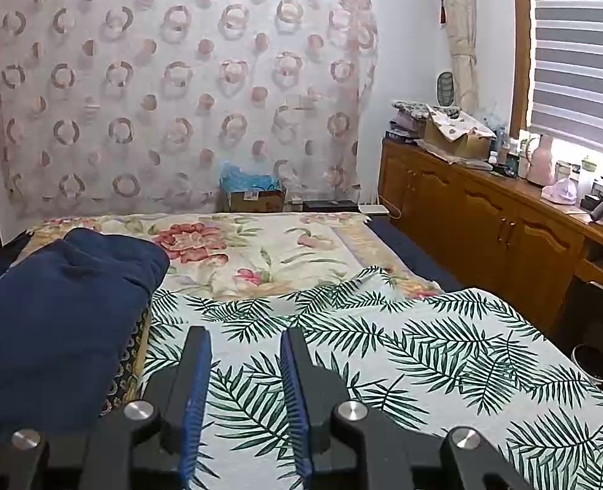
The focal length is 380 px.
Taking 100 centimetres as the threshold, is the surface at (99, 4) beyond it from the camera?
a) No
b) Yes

b)

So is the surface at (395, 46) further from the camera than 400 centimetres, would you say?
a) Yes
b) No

b)

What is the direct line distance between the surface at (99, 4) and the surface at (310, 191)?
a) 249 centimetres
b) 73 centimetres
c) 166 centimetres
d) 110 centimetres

c)

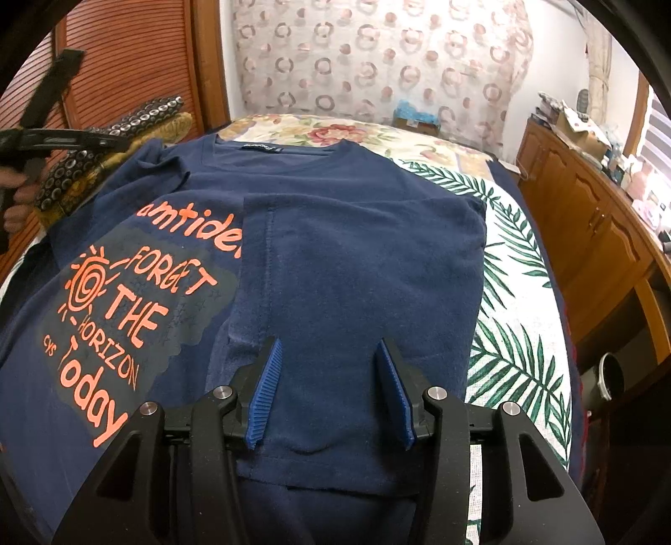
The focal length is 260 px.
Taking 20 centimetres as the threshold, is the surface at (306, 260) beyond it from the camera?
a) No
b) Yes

a)

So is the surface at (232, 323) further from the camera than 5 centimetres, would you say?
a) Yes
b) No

a)

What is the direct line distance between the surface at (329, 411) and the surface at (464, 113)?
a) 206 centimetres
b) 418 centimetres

a)

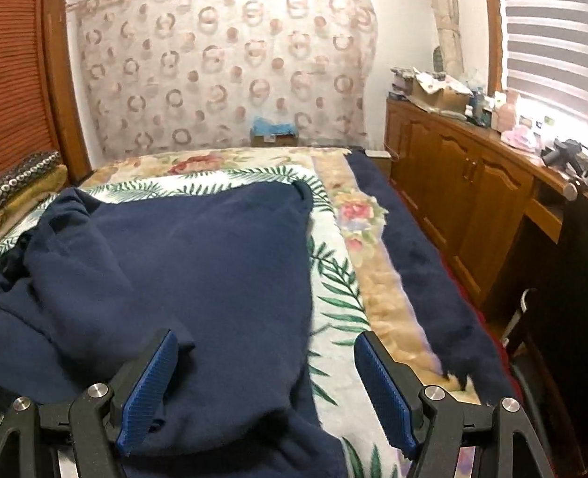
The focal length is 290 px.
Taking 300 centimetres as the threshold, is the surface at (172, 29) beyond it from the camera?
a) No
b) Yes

a)

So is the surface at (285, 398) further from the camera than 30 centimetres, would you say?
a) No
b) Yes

a)

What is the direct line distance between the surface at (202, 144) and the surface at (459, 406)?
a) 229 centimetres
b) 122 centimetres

a)

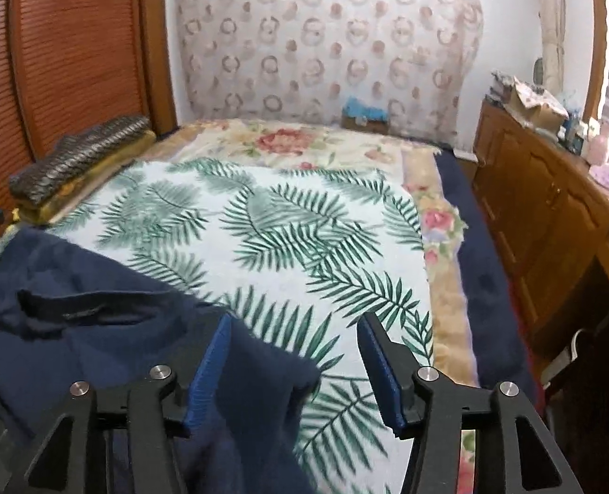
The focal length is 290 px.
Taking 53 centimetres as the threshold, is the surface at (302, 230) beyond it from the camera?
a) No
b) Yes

a)

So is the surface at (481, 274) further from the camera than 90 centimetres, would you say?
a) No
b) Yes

a)

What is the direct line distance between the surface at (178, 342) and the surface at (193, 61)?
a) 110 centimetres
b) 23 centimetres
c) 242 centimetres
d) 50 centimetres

c)

